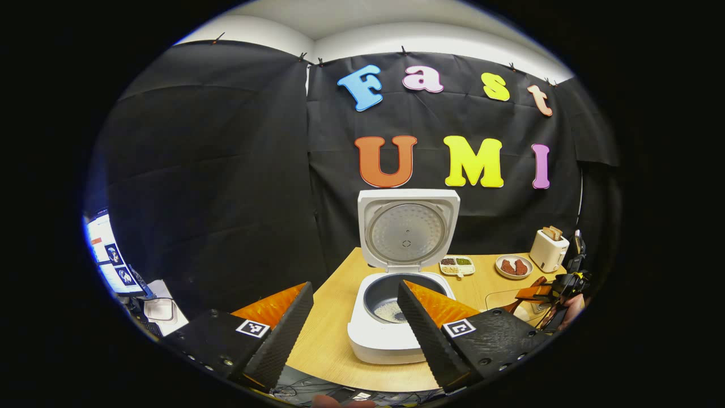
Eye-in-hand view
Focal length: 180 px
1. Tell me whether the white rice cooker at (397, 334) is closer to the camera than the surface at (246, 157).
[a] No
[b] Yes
b
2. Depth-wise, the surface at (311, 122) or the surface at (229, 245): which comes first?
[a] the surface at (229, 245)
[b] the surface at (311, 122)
a
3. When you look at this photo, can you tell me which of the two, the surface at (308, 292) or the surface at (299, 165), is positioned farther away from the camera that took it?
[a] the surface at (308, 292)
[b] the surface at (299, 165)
b
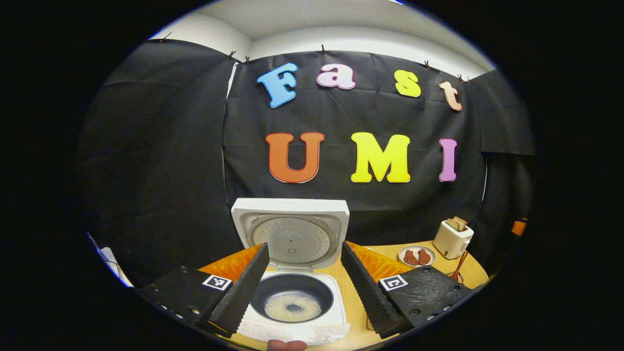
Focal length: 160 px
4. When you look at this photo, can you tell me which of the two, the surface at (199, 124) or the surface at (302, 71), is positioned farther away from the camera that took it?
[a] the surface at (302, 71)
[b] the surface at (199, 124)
a
